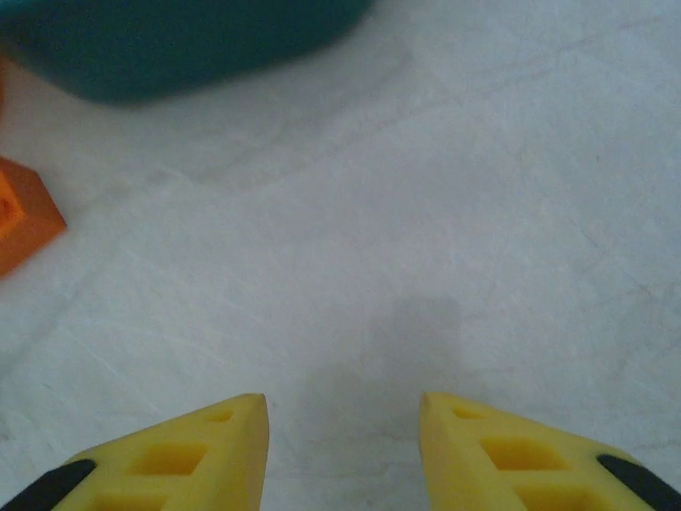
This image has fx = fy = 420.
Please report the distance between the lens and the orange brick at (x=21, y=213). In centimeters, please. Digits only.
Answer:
14.4
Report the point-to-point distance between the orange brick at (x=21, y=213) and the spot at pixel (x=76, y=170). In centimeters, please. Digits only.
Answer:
3.0
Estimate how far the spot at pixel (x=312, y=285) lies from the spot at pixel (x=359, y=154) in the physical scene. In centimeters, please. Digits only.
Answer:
4.8
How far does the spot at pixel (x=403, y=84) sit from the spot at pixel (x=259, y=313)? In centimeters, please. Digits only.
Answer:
9.5
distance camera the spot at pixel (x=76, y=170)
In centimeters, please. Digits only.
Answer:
16.6
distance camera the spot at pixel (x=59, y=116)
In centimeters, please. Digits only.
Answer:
17.2
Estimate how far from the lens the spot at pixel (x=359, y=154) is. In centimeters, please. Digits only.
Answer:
14.6
